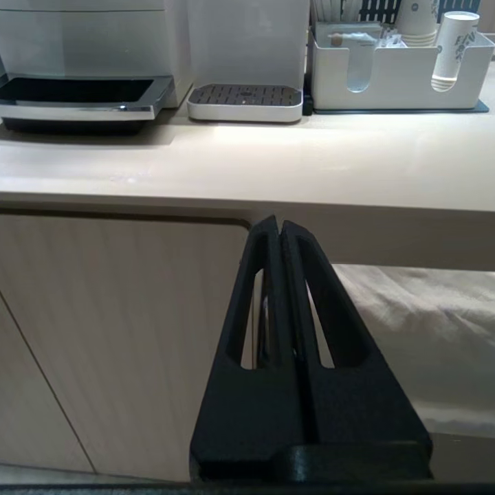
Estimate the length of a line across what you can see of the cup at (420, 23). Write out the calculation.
Real size: about 6.5 cm
Edges: (396, 23), (436, 23)
Size in the image = 436 - 396 = 40 px
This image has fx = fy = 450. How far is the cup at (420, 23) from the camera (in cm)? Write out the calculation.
Depth = focal length * real size / size in the image = 450 * 6.5 / 40 = 73.1 cm
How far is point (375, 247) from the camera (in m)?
0.590
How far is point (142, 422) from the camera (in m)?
0.946
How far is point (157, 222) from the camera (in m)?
0.588
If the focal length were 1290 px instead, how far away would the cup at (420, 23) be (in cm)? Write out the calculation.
Depth = focal length * real size / size in the image = 1290 * 6.5 / 40 = 209.6 cm
